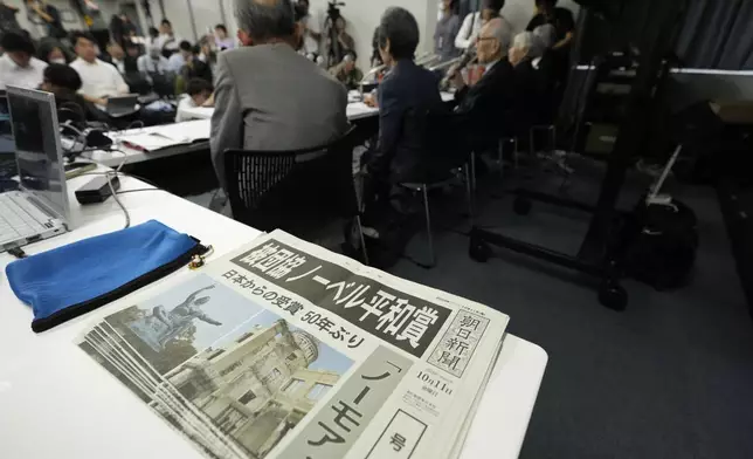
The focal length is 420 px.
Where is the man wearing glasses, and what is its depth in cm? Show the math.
Location: (490, 84)
Edge pixels: (481, 145), (497, 18)
Size in pixels = √((497 - 481)² + (145 - 18)²) = 128 px
True size ≈ 77.5 cm
Depth = focal length · true size / size in pixels = 420 · 77.5 / 128 = 254.3 cm
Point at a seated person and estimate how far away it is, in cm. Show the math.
Location: (399, 101)
Edge pixels: (387, 192), (406, 9)
Size in pixels = √((406 - 387)² + (192 - 9)²) = 184 px
True size ≈ 95.4 cm
Depth = focal length · true size / size in pixels = 420 · 95.4 / 184 = 217.8 cm
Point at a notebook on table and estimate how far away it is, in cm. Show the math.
Location: (167, 136)
Edge pixels: (121, 142), (211, 129)
Size in pixels = √((211 - 121)² + (142 - 129)²) = 91 px
True size ≈ 42.4 cm
Depth = focal length · true size / size in pixels = 420 · 42.4 / 91 = 195.7 cm
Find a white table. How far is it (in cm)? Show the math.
Location: (350, 111)
Edge pixels: (184, 114), (453, 97)
Size in pixels = √((453 - 184)² + (114 - 97)²) = 270 px
True size ≈ 170.9 cm
Depth = focal length · true size / size in pixels = 420 · 170.9 / 270 = 265.8 cm
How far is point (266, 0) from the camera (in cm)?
154.9
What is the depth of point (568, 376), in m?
1.686
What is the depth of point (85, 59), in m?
3.617
